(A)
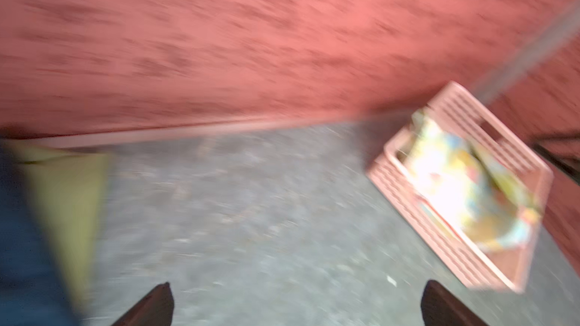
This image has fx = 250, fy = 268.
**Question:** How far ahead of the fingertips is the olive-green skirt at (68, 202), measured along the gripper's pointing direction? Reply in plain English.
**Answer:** The remaining forward travel before the fingers are even with the olive-green skirt at (68, 202) is 0.166 m.

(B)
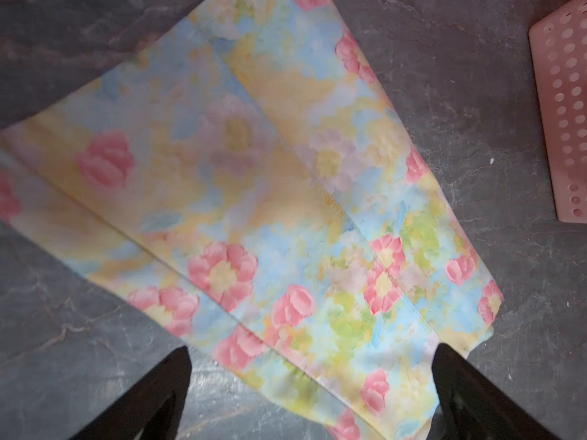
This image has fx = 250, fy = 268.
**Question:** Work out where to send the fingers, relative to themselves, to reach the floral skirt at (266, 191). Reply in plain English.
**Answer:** Seen from the gripper's frame, the fingertips reach the floral skirt at (266, 191) by moving 0.035 m to the left, 0.019 m up and 0.118 m forward.

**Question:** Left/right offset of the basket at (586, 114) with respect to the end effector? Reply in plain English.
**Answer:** The TCP must translate sideways to align with the basket at (586, 114), by 0.309 m to the right.

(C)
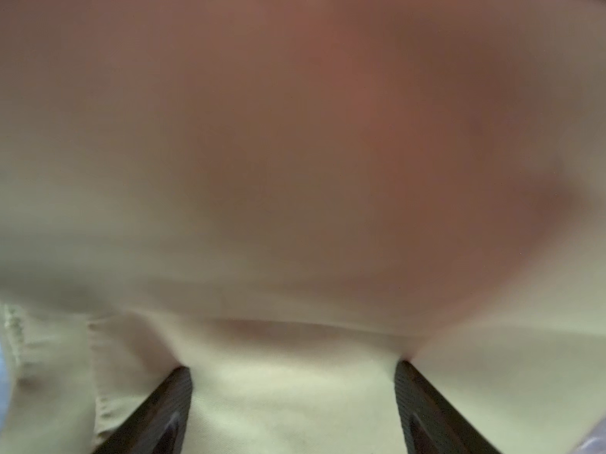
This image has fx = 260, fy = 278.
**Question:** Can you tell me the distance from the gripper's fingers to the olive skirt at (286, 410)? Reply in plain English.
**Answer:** The olive skirt at (286, 410) lies roughly 0.020 m from the fingertips.

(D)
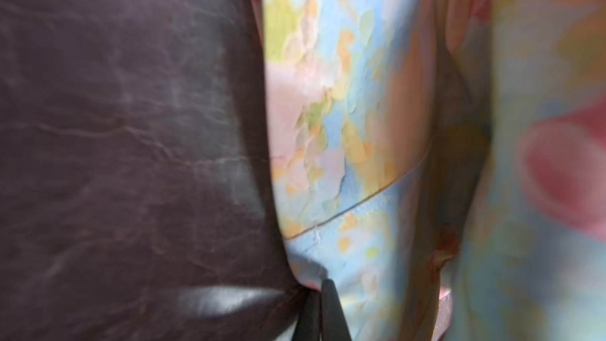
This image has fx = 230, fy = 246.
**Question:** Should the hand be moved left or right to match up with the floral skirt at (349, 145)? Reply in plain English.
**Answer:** The floral skirt at (349, 145) is positioned to the gripper's right.

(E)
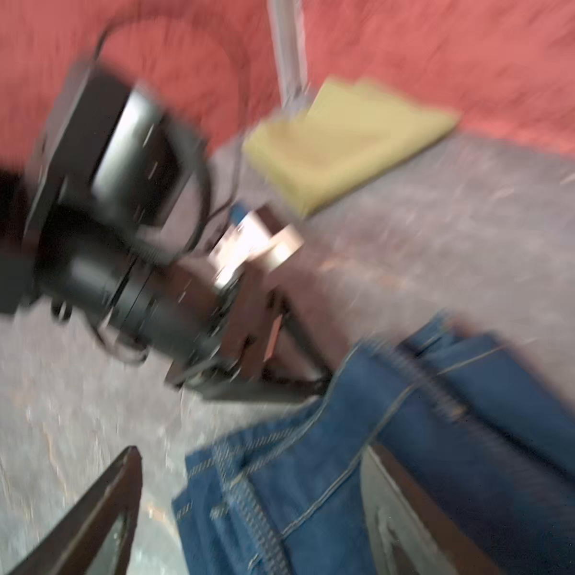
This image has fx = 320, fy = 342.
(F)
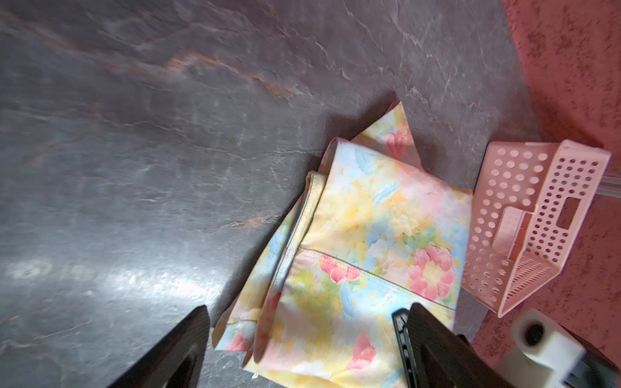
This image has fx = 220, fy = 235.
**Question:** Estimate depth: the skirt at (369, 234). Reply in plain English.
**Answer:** Measured from the camera, the skirt at (369, 234) is 0.197 m away.

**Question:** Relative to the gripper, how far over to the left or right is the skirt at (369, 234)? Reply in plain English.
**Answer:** To be in line with the skirt at (369, 234), the fingertips should slide 0.056 m to the right.

